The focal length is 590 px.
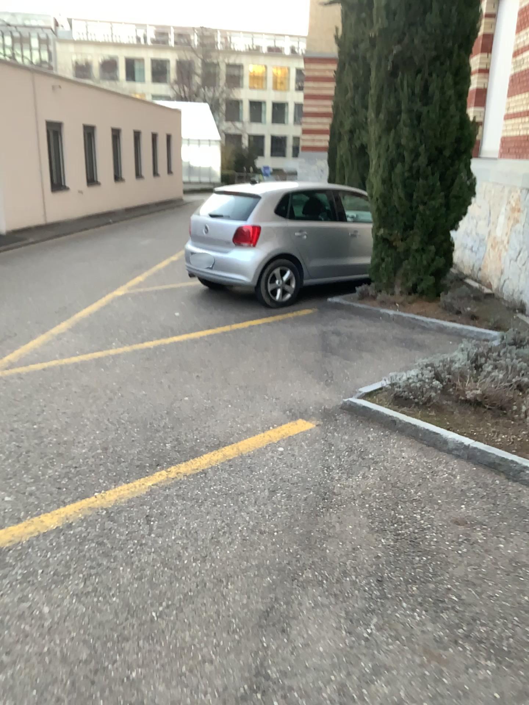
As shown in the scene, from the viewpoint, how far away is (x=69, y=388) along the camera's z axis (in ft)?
14.0

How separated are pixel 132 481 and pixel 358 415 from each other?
1.58m

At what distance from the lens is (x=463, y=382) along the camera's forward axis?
3.98 metres

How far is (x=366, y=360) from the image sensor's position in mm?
4871

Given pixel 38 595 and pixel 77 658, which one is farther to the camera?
pixel 38 595

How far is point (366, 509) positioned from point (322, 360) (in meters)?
2.17

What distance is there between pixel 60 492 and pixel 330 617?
1499 mm

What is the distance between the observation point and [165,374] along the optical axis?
180 inches

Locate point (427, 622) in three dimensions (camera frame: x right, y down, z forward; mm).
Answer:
(590, 1001, 2121)

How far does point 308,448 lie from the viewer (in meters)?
3.43

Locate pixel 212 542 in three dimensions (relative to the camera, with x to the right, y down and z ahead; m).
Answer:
(-0.22, 0.86, 2.57)

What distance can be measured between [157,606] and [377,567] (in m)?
0.89

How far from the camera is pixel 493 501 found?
288cm

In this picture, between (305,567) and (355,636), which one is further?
(305,567)

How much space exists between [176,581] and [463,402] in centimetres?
234

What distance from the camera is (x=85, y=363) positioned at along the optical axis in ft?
15.6

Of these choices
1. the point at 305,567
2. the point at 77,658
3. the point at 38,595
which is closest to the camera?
the point at 77,658

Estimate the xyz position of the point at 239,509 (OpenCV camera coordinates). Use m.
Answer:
(-0.11, 0.79, 2.83)

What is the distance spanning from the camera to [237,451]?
3.37 metres

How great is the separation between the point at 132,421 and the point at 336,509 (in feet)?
5.01

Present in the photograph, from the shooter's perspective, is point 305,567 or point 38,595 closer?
point 38,595

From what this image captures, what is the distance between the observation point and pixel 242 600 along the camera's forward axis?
2229 millimetres

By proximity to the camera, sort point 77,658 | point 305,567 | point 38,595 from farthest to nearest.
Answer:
point 305,567, point 38,595, point 77,658
